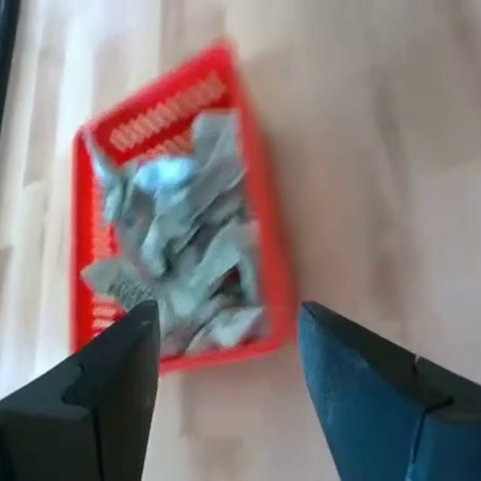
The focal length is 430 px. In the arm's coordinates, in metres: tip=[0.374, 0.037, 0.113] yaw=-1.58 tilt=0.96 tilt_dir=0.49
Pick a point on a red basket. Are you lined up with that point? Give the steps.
Red basket: at (143, 128)
Spot straight below the gripper: (352, 376)
Offset right in the image ≈ -0.084 m
Offset up in the image ≈ 0.143 m
Image right, in the arm's axes = (cos(yaw), sin(yaw)) = (cos(-1.58), sin(-1.58)) = (-0.009, -1.000)
Image up, in the arm's axes = (-sin(yaw), cos(yaw)) = (1.000, -0.009)
Move = offset right × image right + offset up × image up = -0.084 × (-0.009, -1.000) + 0.143 × (1.000, -0.009) = (0.144, 0.083) m
Target = tip + move = (0.374, 0.037) + (0.144, 0.083) = (0.518, 0.120) m
Distance to move = √(0.144² + 0.083²) = 0.166 m
Lined up (within 0.02 m)? 0.166 ≥ 0.02, so no
